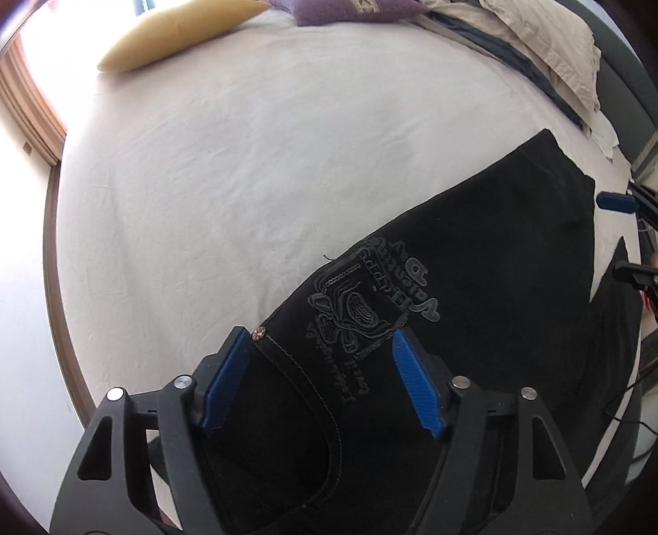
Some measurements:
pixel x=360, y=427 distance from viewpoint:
0.135m.
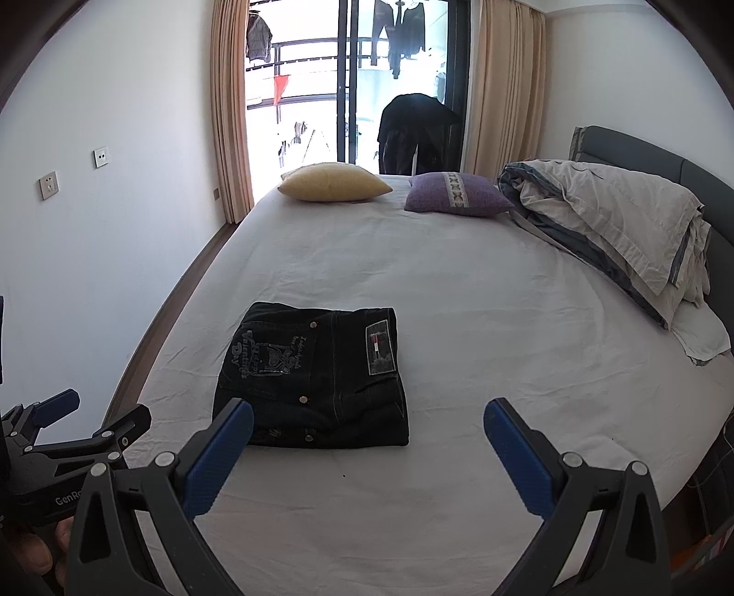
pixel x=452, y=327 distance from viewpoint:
0.499m.
